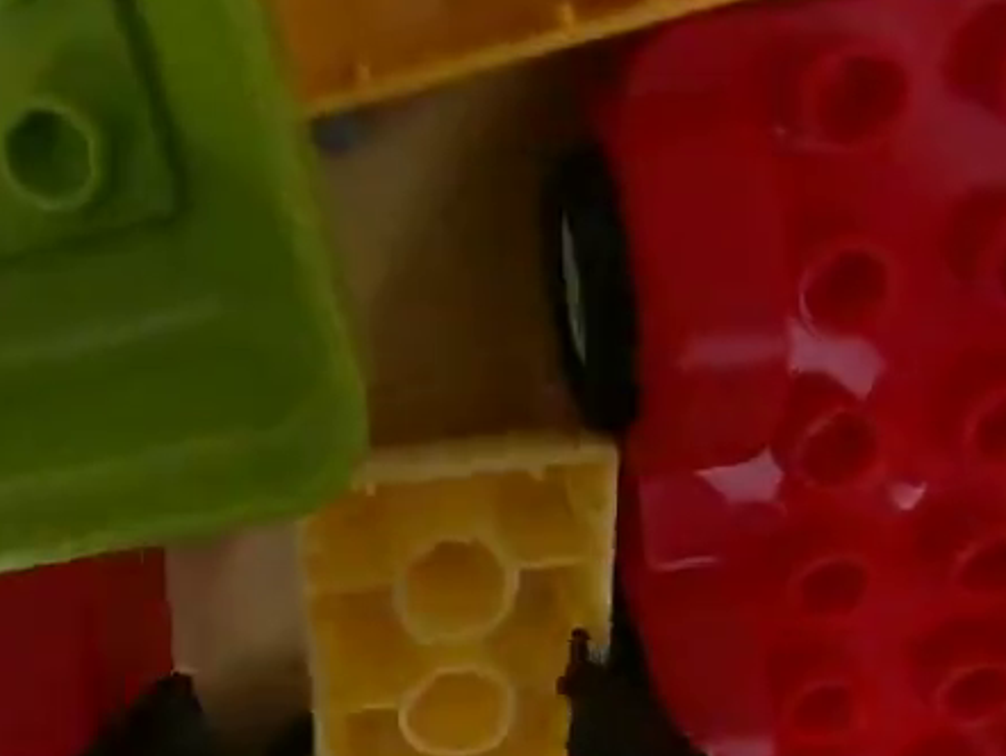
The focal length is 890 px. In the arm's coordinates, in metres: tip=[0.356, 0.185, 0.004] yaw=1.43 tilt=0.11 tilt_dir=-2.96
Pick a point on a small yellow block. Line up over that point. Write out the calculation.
Small yellow block: pixel (456, 718)
Where the gripper would land: (385, 716)
Error right in the image ≈ 0.007 m
Error up in the image ≈ 0.000 m
Image right, in the arm's axes = (cos(yaw), sin(yaw)) = (cos(1.43), sin(1.43)) = (0.140, 0.990)
Image up, in the arm's axes = (-sin(yaw), cos(yaw)) = (-0.990, 0.140)
Move = error right · image right + error up · image up = 0.007 · (0.140, 0.990) + 0.000 · (-0.990, 0.140) = (0.001, 0.007) m
New position = tip + move = (0.356, 0.185) + (0.001, 0.007) = (0.357, 0.192) m
Distance to move = √(0.001² + 0.007²) = 0.007 m
Lined up before the move (within 0.02 m)? 0.007 < 0.02, so yes
